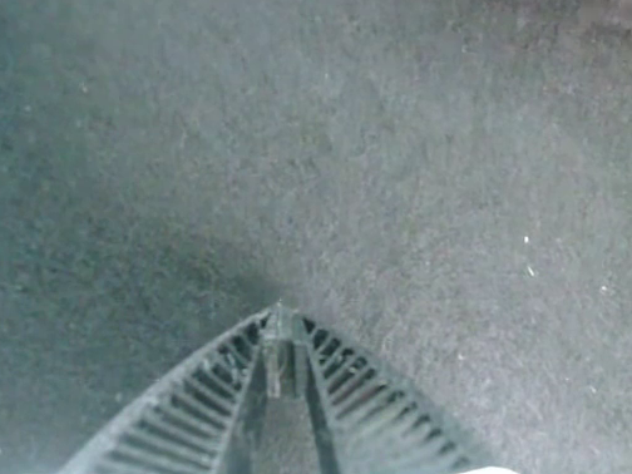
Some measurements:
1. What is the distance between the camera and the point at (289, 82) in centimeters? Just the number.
15.3
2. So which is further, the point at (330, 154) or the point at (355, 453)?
point at (330, 154)
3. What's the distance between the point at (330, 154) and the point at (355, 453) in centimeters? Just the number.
8.5
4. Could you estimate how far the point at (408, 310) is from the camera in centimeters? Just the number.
14.7
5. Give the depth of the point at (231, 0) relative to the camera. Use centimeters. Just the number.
15.5
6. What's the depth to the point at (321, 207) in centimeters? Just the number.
14.9
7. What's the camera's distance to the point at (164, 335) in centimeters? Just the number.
14.0
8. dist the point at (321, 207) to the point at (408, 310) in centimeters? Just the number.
3.5
